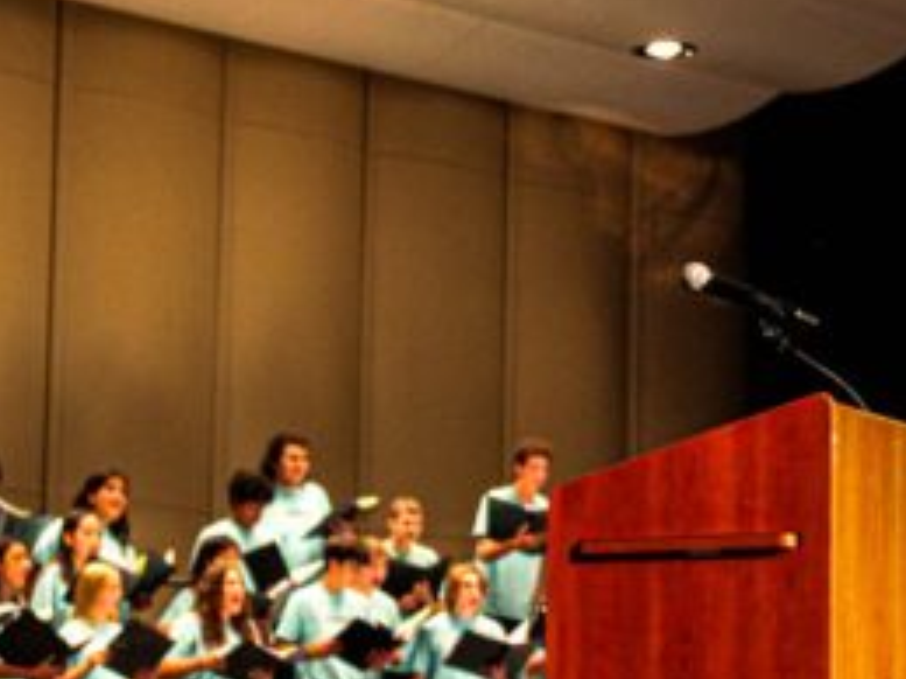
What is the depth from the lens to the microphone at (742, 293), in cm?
443.8
